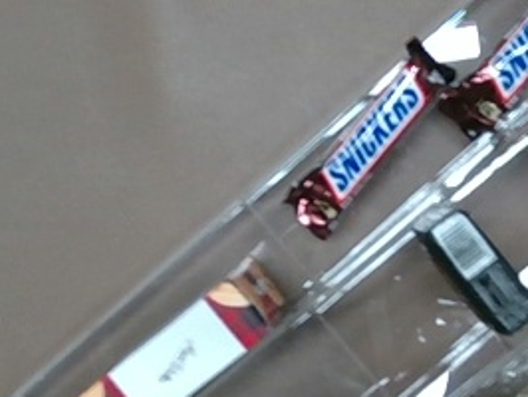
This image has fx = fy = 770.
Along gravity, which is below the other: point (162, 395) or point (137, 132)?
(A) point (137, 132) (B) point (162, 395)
A
